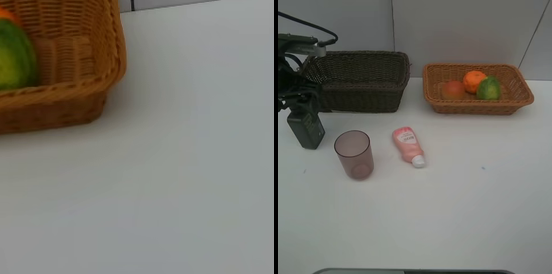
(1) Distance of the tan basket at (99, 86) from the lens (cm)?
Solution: 49.8
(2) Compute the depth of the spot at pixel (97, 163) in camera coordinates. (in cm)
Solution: 51.9
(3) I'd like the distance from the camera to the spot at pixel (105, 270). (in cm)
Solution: 43.6
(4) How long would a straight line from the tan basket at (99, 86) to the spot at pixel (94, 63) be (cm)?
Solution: 10.9
